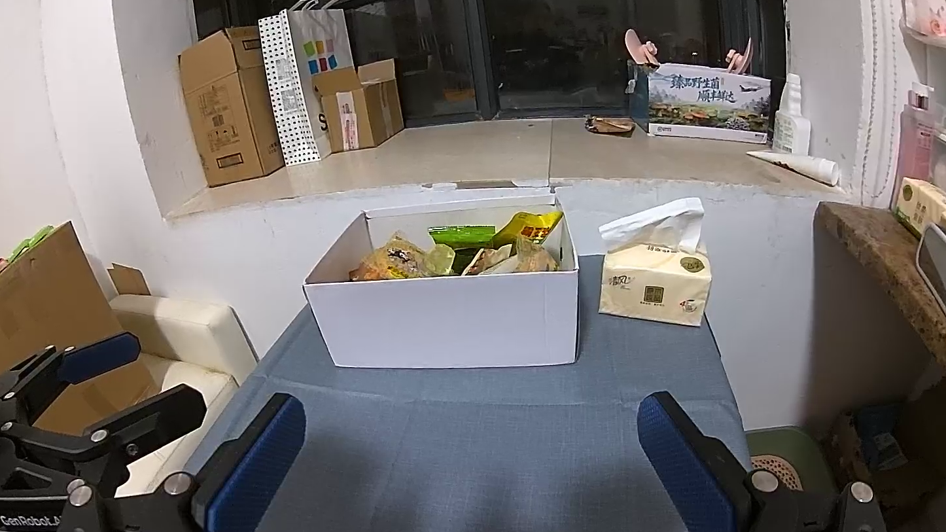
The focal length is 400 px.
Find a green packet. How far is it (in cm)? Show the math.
Pixel: (462, 234)
Edge pixels: (431, 237), (492, 237)
Span in pixels = 492 - 431 = 61 px
Actual span: about 7.5 cm
Distance = focal length * actual span / span in pixels = 400 * 7.5 / 61 = 49.2 cm
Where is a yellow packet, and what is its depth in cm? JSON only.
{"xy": [527, 226], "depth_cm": 47.2}
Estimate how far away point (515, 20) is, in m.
0.908
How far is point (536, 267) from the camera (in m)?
0.412
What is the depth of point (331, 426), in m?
0.387
